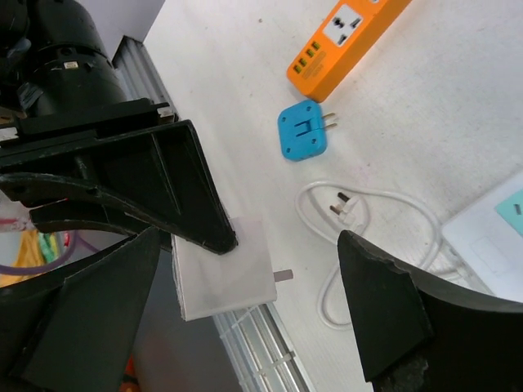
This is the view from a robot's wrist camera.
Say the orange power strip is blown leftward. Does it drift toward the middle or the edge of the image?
the middle

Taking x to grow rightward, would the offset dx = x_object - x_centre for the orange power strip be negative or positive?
positive

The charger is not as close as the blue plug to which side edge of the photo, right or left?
right

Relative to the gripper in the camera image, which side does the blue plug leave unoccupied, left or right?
left

